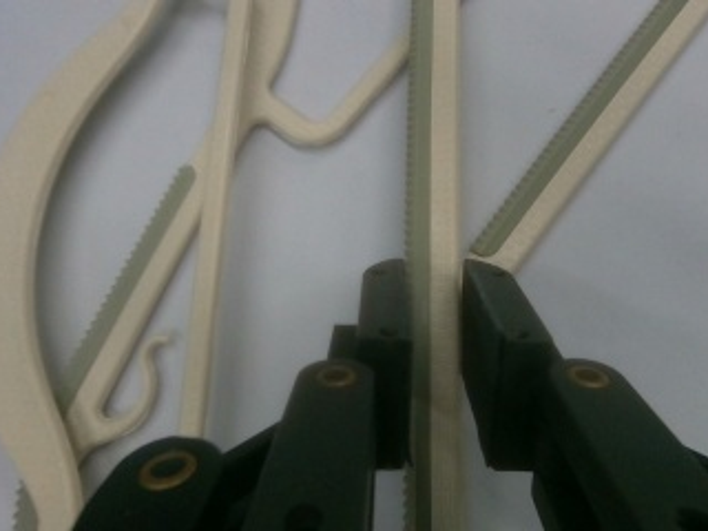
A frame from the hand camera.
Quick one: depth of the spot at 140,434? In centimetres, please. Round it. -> around 12 cm
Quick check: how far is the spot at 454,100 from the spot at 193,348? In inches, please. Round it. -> around 4 in
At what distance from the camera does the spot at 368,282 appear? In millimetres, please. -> around 93 mm
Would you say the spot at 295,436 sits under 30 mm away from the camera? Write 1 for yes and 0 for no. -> 0
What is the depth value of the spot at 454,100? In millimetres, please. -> around 114 mm
